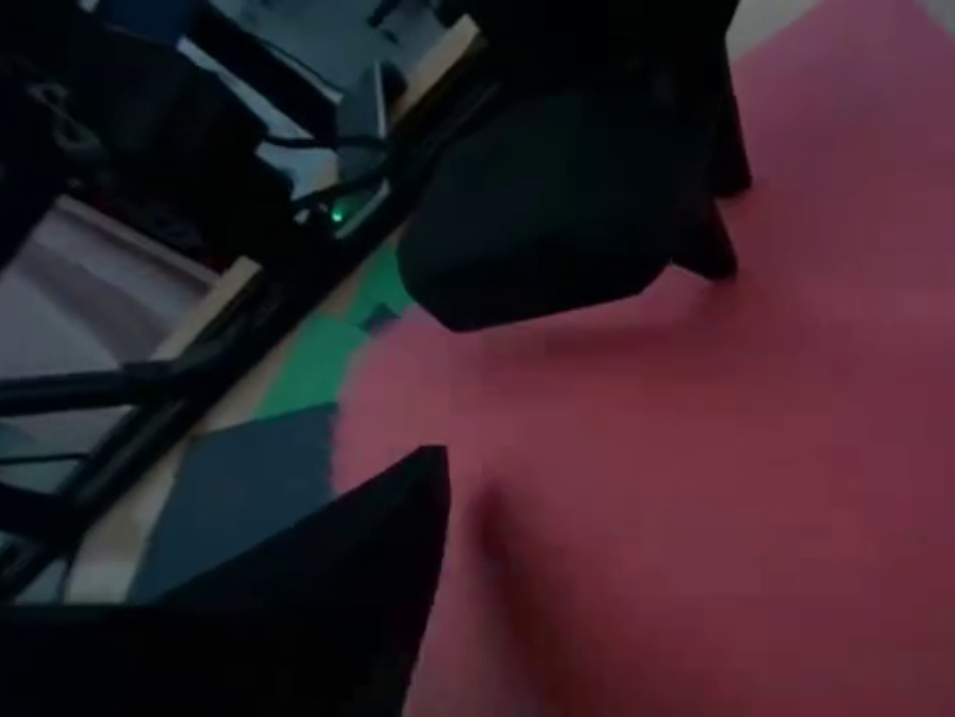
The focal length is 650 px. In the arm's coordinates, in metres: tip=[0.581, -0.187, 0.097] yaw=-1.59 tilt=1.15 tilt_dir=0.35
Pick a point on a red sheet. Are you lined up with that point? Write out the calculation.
Red sheet: pixel (864, 399)
Going straight down, the gripper lands at: (792, 594)
Gap right in the image ≈ 0.031 m
Gap up in the image ≈ 0.045 m
Image right, in the arm's axes = (cos(yaw), sin(yaw)) = (cos(-1.59), sin(-1.59)) = (-0.019, -1.000)
Image up, in the arm's axes = (-sin(yaw), cos(yaw)) = (1.000, -0.019)
Move = gap right × image right + gap up × image up = 0.031 × (-0.019, -1.000) + 0.045 × (1.000, -0.019) = (0.044, -0.032) m
Target = tip + move = (0.581, -0.187) + (0.044, -0.032) = (0.625, -0.219) m
Length of the move = √(0.044² + (-0.032)²) = 0.054 m
Lined up (within 0.02 m)? 0.054 ≥ 0.02, so no
